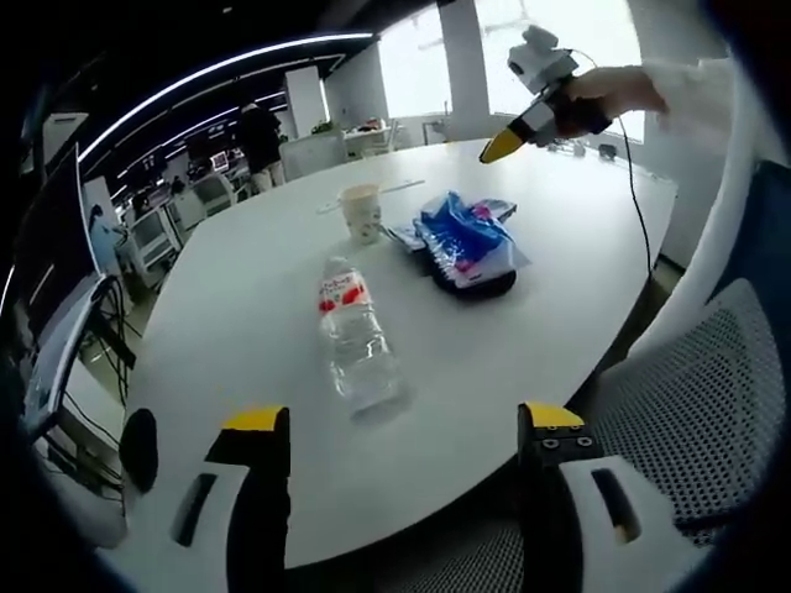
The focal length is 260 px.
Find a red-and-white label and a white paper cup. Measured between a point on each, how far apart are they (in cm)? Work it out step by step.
Red-and-white label: pixel (341, 290), depth ~ 22.6 cm
White paper cup: pixel (361, 206), depth ~ 36.0 cm
Difference across the image ~ 12.3 cm
Depth difference = 36.0 - 22.6 = 13.4 cm
Straight-line distance = sqrt(difference across the image**2 + depth difference**2) = sqrt(12.3**2 + 13.4**2) = 18.2 cm
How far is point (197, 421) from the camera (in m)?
0.18
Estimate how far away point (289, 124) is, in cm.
448.9
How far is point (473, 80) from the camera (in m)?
2.17
